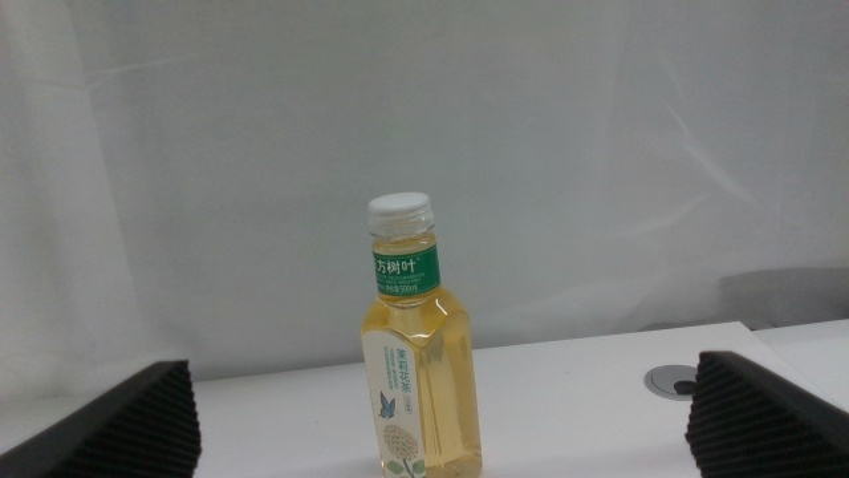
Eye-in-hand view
In this image, is the tea bottle @ (414, 384) less than 40 centimetres from the tips of the fingers?
A) No B) Yes
B
